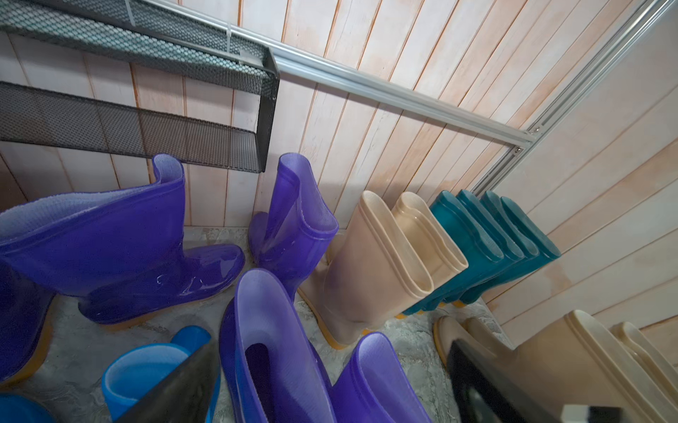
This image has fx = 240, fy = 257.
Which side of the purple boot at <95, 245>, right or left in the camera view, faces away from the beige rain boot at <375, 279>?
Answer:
left
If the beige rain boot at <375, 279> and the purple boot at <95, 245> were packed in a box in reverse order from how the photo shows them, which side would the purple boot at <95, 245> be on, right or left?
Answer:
right
